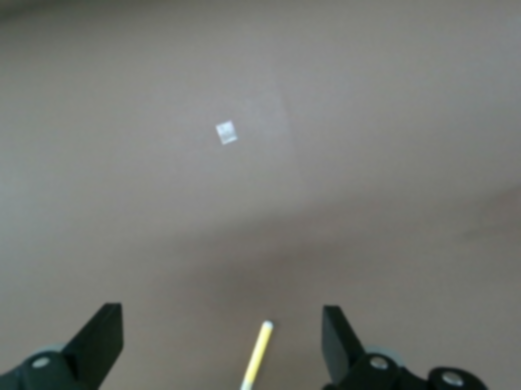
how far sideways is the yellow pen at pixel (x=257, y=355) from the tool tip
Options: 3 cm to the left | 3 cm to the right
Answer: 3 cm to the right
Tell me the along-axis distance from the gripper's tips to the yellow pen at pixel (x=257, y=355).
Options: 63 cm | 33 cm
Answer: 33 cm
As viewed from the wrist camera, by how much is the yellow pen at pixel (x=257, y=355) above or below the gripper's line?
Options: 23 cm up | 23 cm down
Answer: 23 cm down
